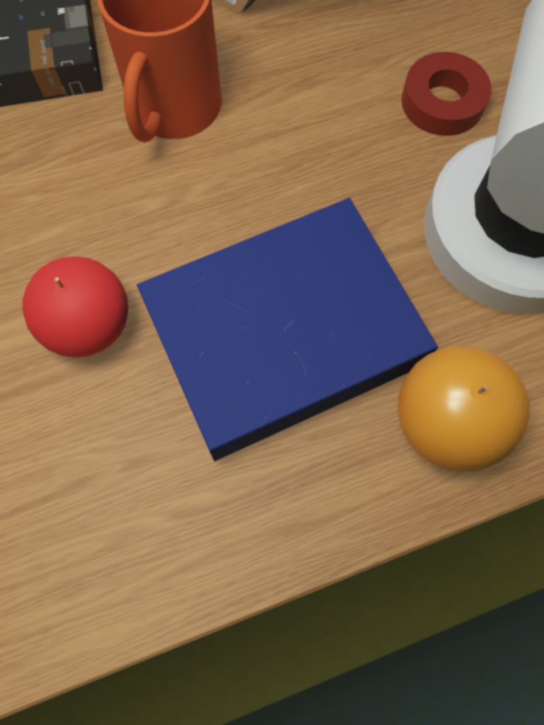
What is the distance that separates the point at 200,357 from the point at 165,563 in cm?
13.4

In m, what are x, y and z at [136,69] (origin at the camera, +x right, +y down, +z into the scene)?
(-0.091, -0.197, 0.424)

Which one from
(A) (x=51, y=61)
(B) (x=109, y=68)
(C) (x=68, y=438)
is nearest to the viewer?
(C) (x=68, y=438)

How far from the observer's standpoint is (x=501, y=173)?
1.133ft

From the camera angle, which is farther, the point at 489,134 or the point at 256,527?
the point at 489,134

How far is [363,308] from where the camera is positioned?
0.421 metres

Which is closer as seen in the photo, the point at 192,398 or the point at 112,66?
the point at 192,398

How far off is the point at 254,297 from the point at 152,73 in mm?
178

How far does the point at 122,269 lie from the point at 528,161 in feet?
0.940

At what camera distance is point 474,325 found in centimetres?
45.8

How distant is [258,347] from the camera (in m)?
0.412

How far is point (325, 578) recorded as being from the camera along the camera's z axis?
1.313 feet

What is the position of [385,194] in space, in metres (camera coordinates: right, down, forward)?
(0.089, -0.132, 0.495)

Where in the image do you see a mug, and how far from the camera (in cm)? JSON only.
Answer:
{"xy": [165, 64], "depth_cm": 43.9}

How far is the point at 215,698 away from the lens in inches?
38.45

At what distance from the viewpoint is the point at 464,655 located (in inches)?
30.74

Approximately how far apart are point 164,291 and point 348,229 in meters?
0.134

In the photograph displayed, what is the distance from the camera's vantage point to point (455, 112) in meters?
0.497

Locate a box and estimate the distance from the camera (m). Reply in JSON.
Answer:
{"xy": [285, 326], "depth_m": 0.417}
